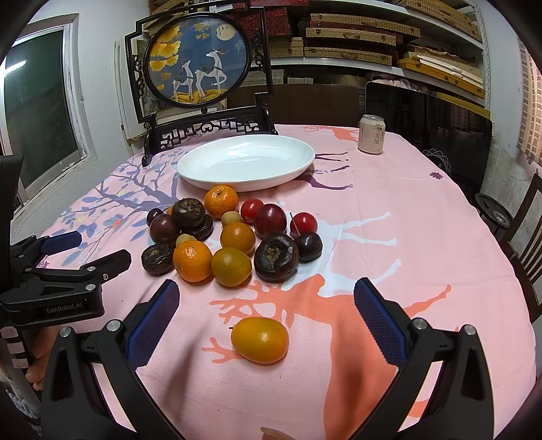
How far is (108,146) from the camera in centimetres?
104.0

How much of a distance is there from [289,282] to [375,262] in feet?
0.303

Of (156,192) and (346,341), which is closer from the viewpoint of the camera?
(346,341)

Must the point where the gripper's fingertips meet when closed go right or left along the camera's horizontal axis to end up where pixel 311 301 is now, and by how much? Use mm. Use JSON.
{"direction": "right", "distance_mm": 36}

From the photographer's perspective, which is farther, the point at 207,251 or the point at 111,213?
the point at 111,213

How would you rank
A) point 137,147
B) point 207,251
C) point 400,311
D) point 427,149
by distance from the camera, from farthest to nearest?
point 137,147 → point 427,149 → point 207,251 → point 400,311

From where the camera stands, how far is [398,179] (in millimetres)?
326

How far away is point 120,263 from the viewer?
0.446 ft

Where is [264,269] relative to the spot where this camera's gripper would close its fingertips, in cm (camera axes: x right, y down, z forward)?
(-0.5, 0.7, 5.3)

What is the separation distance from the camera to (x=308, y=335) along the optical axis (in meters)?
0.143

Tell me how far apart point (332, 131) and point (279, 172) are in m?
0.361

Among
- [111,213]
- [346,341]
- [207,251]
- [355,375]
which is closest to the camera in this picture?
[355,375]

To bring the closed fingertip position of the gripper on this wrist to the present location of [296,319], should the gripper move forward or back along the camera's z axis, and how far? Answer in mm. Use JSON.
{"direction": "forward", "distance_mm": 26}

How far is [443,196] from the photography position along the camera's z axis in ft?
0.886

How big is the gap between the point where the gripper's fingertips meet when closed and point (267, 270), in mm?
52

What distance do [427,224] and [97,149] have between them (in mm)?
1598

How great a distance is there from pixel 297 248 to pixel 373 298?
10.6 centimetres

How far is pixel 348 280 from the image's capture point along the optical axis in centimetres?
18.1

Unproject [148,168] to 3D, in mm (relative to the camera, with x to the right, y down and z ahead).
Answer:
(-319, -140, 475)

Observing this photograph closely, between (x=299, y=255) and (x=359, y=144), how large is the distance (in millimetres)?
402

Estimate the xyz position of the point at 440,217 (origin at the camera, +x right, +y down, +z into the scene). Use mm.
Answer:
(255, -5, 232)

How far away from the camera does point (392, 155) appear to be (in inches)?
16.73

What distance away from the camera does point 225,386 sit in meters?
0.112

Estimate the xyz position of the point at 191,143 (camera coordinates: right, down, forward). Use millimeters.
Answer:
(-233, -236, 571)

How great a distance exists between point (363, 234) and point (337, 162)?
20.9 cm

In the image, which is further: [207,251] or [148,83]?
[148,83]

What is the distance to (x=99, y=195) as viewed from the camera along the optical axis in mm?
385
